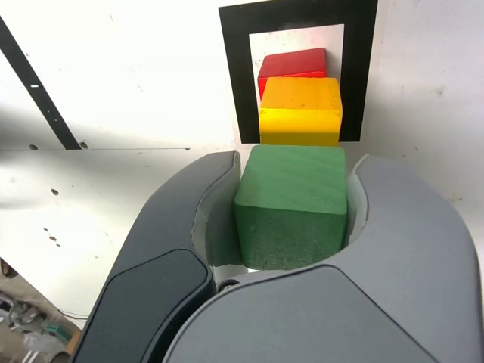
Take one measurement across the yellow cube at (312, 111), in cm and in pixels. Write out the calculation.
Actual span ≈ 3.9 cm
Opposite edges: (260, 110), (342, 112)
Apparent span = sqrt((342 - 260)^2 + (112 - 110)^2) = 82 px
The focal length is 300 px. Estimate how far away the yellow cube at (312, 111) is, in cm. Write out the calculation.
Depth = focal length * actual span / apparent span = 300 * 3.9 / 82 = 14.3 cm
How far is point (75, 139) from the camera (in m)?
0.294
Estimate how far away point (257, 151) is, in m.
0.124
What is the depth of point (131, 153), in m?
0.293
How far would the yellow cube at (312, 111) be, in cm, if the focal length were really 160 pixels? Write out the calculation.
Depth = focal length * actual span / apparent span = 160 * 3.9 / 82 = 7.6 cm
